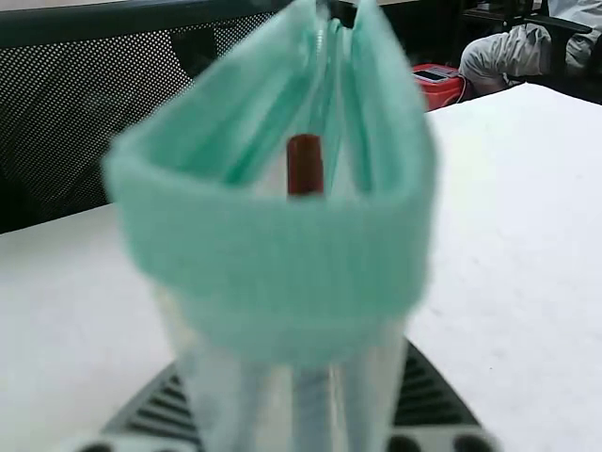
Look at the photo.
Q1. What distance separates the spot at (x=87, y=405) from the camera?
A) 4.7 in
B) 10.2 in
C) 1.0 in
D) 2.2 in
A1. B

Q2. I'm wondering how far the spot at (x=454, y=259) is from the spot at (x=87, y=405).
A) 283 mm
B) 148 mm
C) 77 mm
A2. A

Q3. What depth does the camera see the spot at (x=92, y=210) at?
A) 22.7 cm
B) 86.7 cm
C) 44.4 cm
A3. C

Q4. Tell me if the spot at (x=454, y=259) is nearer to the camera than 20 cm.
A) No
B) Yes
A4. A

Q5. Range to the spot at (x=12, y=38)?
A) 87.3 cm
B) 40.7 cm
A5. B

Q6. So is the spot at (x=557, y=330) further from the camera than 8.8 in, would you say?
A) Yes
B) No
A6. A

